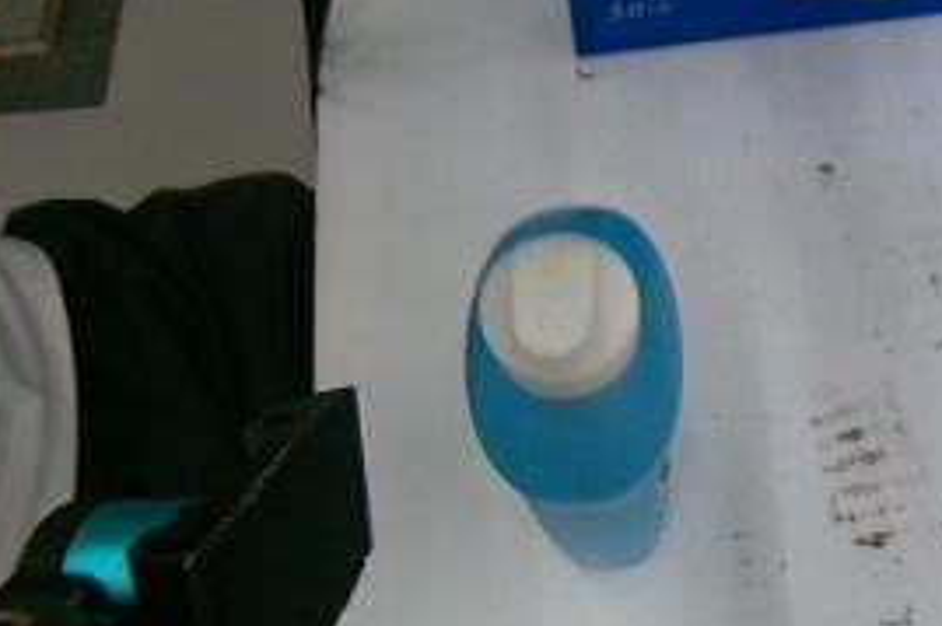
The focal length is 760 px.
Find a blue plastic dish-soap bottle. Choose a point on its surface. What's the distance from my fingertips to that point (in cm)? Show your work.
Where the fingertips would meet: pixel (644, 425), depth ≈ 11.2 cm
Blue plastic dish-soap bottle: pixel (572, 326), depth ≈ 14.8 cm
Ahead = object depth - fingertip depth = 14.8 - 11.2 = 3.6 cm
Right of the fingertips ≈ -1.1 cm
Down from the fingertips ≈ -1.7 cm
Total distance = √(ahead² + right² + down²) = √(3.6² + (-1.1)² + (-1.7)²) = 4.1 cm
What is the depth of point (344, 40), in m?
0.423
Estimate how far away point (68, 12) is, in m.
1.340
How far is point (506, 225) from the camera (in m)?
0.377
